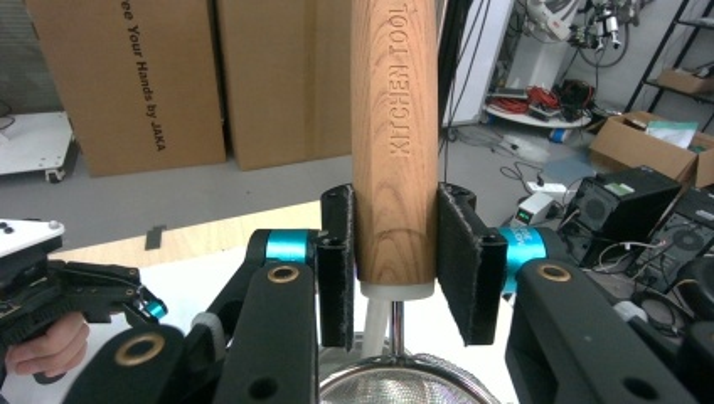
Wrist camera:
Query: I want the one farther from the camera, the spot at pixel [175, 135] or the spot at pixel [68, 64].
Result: It's the spot at pixel [175, 135].
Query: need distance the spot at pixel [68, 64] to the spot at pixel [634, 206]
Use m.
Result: About 2.25 m.
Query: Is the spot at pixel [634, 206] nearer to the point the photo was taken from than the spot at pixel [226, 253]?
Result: no
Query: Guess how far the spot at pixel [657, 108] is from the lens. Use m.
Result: Depth: 2.68 m.
